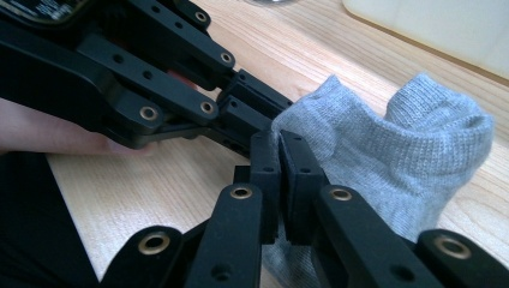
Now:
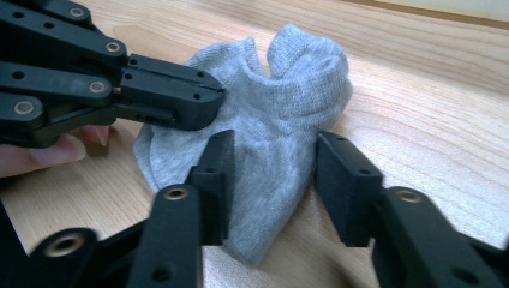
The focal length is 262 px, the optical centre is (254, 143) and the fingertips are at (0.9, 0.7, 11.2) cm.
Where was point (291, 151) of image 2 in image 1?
[421, 214]
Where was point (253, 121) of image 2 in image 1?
[363, 171]
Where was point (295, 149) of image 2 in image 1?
[423, 212]
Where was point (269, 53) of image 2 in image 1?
[397, 98]
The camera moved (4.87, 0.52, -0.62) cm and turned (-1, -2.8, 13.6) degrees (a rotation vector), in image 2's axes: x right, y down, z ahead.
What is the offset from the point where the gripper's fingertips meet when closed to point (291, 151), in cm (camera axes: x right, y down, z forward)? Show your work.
In image 1: (421, 214)
Lens distortion: small
With the camera's turn undone = (421, 214) rotated by (1, 2.8, -13.6) degrees = (451, 168)
Disparity in x = 451 − 291 = 160 px
Pixels from centre = 451 − 254 = 197 px
Depth = (focal length × move right − pixels from centre × move ahead) / disparity = (262 × 4.87 − 197 × (-0.62)) / 160 = (1275.94 − (-122.14)) / 160 = 1398.08 / 160 = 8.7 cm
Right of the camera = (x − centre x) × depth / focal length = (291 − 254) × 8.7 / 262 = 1.2 cm
Down from the camera = (y − centre y) × depth / focal length = (151 − 143) × 8.7 / 262 = 0.3 cm
From the fingertips = (right, down, depth) − fingertips = (1.2, 0.3, 8.7) − (0.9, 0.7, 11.2) = (0.3, -0.4, -2.5) cm
Is that point where the fingertips would close? maybe
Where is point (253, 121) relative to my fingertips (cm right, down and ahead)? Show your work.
In image 1: (363, 171)
Lens distortion: small
With the camera's turn undone = (363, 171) rotated by (1, 2.8, -13.6) degrees = (381, 139)
Disparity in x = 381 − 253 = 128 px
Pixels from centre = 381 − 254 = 127 px
Depth = (focal length × move right − pixels from centre × move ahead) / disparity = (262 × 4.87 − 127 × (-0.62)) / 128 = (1275.94 − (-78.74)) / 128 = 1354.68 / 128 = 10.6 cm
Right of the camera = (x − centre x) × depth / focal length = (253 − 254) × 10.6 / 262 = 0.0 cm
Down from the camera = (y − centre y) × depth / focal length = (121 − 143) × 10.6 / 262 = -0.9 cm
From the fingertips = (right, down, depth) − fingertips = (0.0, -0.9, 10.6) − (0.9, 0.7, 11.2) = (-0.9, -1.6, -0.6) cm
Is that point where the fingertips would close? maybe
